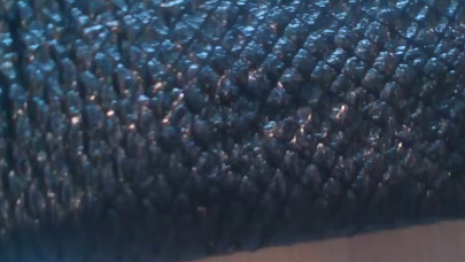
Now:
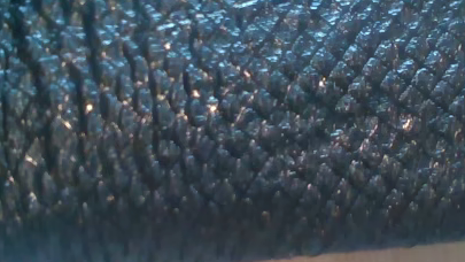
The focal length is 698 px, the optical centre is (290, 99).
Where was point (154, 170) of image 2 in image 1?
[86, 171]
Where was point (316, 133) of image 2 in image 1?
[249, 126]
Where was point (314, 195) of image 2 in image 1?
[249, 188]
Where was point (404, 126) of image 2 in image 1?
[337, 115]
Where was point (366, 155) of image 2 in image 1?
[300, 146]
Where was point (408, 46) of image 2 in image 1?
[337, 36]
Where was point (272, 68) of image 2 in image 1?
[202, 64]
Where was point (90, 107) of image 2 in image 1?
[18, 111]
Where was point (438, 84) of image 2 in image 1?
[368, 72]
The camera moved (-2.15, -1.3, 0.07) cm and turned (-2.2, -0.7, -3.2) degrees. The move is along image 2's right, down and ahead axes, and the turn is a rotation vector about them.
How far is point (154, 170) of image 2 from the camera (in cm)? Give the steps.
Match in image 1: (86, 171)
Lens distortion: small
Without the rotation = (86, 171) rotated by (2.2, 0.7, 3.2) degrees = (93, 133)
Disparity in x = 93 − 154 = -61 px
Pixels from centre = 93 − 290 = -197 px
Depth = (focal length × move right − pixels from centre × move ahead) / disparity = (698 × (-2.15) − (-197) × 0.07) / (-61) = (-1500.7 − (-13.79)) / (-61) = -1486.91 / (-61) = 24.4 cm
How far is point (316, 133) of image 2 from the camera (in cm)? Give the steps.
Match in image 1: (249, 126)
Lens distortion: small
Without the rotation = (249, 126) rotated by (2.2, 0.7, 3.2) degrees = (257, 97)
Disparity in x = 257 − 316 = -59 px
Pixels from centre = 257 − 290 = -33 px
Depth = (focal length × move right − pixels from centre × move ahead) / disparity = (698 × (-2.15) − (-33) × 0.07) / (-59) = (-1500.7 − (-2.31)) / (-59) = -1498.39 / (-59) = 25.4 cm
